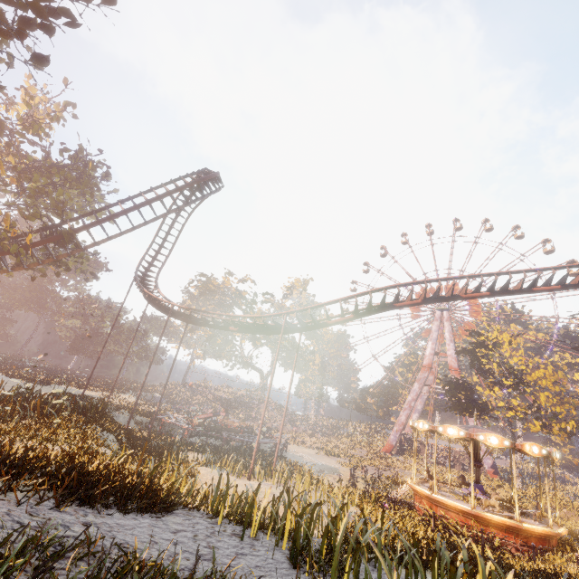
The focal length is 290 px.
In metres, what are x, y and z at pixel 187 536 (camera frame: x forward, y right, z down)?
(5.16, -1.82, 4.41)

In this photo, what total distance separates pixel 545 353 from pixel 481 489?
61050mm

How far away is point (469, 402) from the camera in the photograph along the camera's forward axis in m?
34.4

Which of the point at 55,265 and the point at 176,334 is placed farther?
the point at 176,334

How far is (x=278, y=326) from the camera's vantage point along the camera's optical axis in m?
19.5

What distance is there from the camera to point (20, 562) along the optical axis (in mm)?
2648

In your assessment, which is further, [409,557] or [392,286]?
[392,286]

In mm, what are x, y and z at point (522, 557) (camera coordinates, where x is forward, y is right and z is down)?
(12703, 10222, 11770)

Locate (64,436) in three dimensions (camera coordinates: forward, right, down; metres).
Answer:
(10.64, -8.26, 5.40)

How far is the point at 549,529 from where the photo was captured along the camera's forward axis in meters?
14.2

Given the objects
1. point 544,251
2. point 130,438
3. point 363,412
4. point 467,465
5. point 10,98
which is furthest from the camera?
point 363,412

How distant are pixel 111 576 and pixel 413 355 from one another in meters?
71.4

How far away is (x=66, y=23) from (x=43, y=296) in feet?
228

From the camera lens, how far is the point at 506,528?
14.3 metres

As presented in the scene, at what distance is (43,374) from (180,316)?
32538mm

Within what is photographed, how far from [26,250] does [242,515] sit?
21.7 metres

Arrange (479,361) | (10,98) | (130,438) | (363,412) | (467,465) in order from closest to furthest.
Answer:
1. (130,438)
2. (10,98)
3. (479,361)
4. (467,465)
5. (363,412)

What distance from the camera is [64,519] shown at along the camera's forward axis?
4.43 meters

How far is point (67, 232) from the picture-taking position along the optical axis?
1884 cm

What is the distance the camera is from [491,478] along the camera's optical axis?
4000cm

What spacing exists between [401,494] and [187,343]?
69.7 metres

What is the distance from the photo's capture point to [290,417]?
2474 inches

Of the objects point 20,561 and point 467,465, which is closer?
point 20,561
